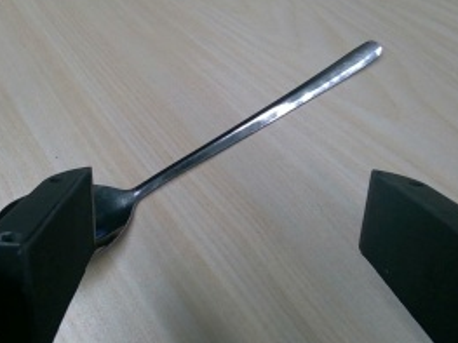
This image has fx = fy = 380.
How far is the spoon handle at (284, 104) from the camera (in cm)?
17.8
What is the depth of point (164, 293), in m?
0.137
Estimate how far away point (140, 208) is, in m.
0.155
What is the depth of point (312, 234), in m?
0.143
